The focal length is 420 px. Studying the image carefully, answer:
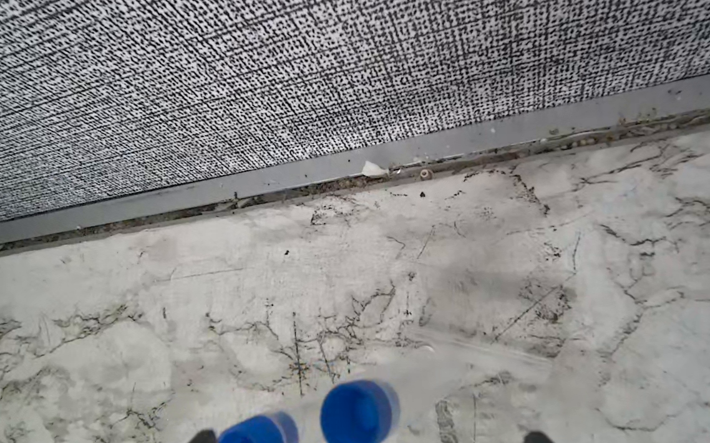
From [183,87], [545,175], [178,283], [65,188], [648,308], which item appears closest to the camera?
[648,308]

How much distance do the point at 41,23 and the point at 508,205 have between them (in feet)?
0.896

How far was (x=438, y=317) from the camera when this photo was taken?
0.255 metres

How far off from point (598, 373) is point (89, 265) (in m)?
0.395

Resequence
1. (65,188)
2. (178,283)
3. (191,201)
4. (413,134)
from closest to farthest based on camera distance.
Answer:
1. (413,134)
2. (178,283)
3. (191,201)
4. (65,188)

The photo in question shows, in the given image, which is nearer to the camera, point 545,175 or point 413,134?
point 545,175

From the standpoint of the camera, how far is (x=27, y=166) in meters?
0.367

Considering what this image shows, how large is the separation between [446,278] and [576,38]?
0.148m

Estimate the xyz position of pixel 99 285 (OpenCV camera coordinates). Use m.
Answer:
(-0.216, 0.051, 0.365)

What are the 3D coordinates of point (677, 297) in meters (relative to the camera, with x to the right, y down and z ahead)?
(0.169, 0.037, 0.212)

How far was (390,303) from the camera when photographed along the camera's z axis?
0.268 meters

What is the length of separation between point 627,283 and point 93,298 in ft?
1.298

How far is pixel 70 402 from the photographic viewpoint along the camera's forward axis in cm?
34.7

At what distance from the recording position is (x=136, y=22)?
0.222m

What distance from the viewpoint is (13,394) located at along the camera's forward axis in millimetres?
373

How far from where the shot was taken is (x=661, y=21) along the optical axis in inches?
8.47

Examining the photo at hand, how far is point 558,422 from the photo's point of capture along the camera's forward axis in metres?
0.219

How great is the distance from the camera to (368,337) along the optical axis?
269 mm

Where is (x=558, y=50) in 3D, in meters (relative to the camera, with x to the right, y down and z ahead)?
(0.117, -0.092, 0.235)

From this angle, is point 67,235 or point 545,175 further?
point 67,235

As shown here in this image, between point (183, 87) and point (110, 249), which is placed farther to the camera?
point (110, 249)

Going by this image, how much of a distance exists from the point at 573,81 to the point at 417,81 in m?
0.098

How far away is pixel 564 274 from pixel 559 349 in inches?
1.55
